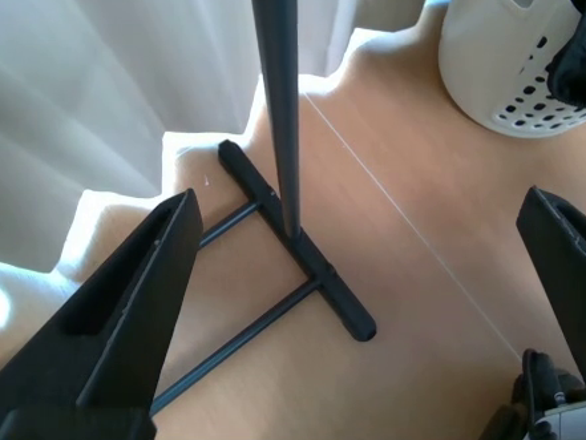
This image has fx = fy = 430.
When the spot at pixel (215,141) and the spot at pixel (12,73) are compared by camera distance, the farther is the spot at pixel (215,141).
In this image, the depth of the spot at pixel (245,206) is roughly 0.729 meters.
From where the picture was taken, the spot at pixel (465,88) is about 0.724 meters away.
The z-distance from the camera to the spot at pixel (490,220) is 0.734 meters.
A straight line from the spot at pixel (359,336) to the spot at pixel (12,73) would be 0.533 meters long.
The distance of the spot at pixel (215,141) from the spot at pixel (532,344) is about 0.630 meters.
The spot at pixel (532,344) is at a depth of 0.676 meters.
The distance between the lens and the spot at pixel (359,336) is 0.664 meters.
